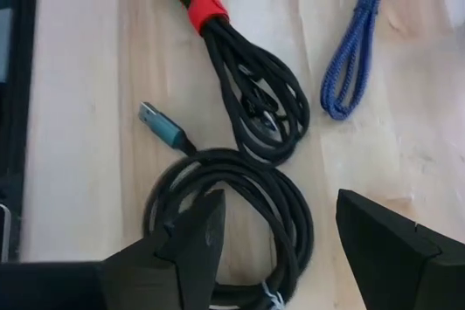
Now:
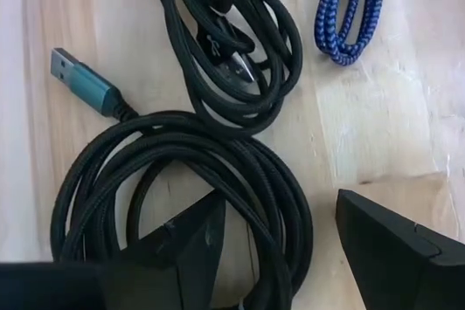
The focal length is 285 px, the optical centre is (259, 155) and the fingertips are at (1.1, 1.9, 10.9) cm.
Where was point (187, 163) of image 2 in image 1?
[231, 185]
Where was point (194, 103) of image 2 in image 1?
[238, 144]
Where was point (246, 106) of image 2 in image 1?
[273, 149]
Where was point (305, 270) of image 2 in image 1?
[307, 259]
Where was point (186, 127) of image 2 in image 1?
[231, 160]
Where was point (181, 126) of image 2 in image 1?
[227, 159]
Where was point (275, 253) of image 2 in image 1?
[288, 246]
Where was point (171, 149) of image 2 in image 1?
[220, 175]
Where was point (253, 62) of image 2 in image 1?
[277, 116]
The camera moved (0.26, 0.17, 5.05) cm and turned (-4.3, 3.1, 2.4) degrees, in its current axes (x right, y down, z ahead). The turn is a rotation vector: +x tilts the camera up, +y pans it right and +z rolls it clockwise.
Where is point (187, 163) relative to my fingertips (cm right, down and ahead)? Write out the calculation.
Same point in image 1: (231, 185)
Lens distortion: small
With the camera's turn undone = (231, 185) rotated by (4.3, -3.1, -2.4) degrees = (216, 165)
Shift in x = 216 − 187 = 29 px
Pixels from centre = 216 − 259 = -43 px
Depth = (focal length × move right − pixels from centre × move ahead) ÷ shift = (285 × 0.26 − (-43) × 5.05) ÷ 29 = (74.1 − (-217.15)) ÷ 29 = 291.25 ÷ 29 = 10.0 cm
Right of the camera = (x − centre x) × depth ÷ focal length = (187 − 259) × 10.0 ÷ 285 = -2.5 cm
Down from the camera = (y − centre y) × depth ÷ focal length = (163 − 155) × 10.0 ÷ 285 = 0.3 cm
From the fingertips = (right, down, depth) − fingertips = (-2.5, 0.3, 10.0) − (1.1, 1.9, 10.9) = (-3.6, -1.6, -0.9) cm
Between the fingers? maybe
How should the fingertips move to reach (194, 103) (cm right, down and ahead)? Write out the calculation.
Same point in image 1: (238, 144)
Lens distortion: small
With the camera's turn undone = (238, 144) rotated by (4.3, -3.1, -2.4) degrees = (221, 124)
Shift in x = 221 − 194 = 27 px
Pixels from centre = 221 − 259 = -38 px
Depth = (focal length × move right − pixels from centre × move ahead) ÷ shift = (285 × 0.26 − (-38) × 5.05) ÷ 27 = (74.1 − (-191.9)) ÷ 27 = 266 ÷ 27 = 9.9 cm
Right of the camera = (x − centre x) × depth ÷ focal length = (194 − 259) × 9.9 ÷ 285 = -2.3 cm
Down from the camera = (y − centre y) × depth ÷ focal length = (103 − 155) × 9.9 ÷ 285 = -1.8 cm
From the fingertips = (right, down, depth) − fingertips = (-2.3, -1.8, 9.9) − (1.1, 1.9, 10.9) = (-3.4, -3.7, -1.0) cm
Between the fingers? no
